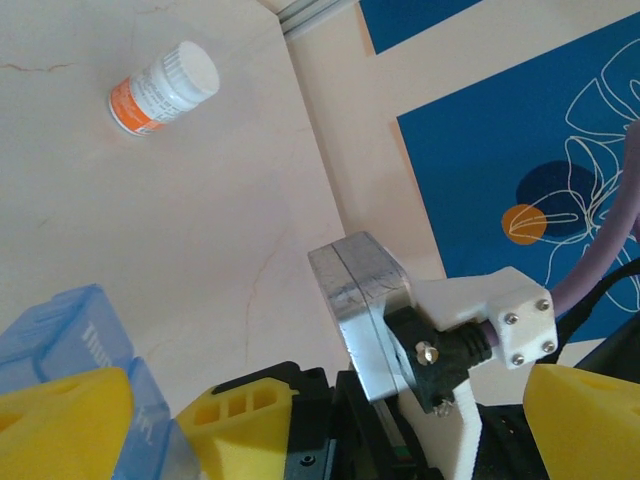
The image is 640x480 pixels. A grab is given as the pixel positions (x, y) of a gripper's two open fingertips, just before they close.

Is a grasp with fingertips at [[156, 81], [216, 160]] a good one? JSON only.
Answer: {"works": false, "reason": "finger_hits_object"}

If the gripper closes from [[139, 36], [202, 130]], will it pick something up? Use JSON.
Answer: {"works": true}

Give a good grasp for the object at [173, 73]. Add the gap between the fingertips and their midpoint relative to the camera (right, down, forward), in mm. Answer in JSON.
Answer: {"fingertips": [[142, 46], [197, 122]], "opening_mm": 64, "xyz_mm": [-114, -118, 300]}

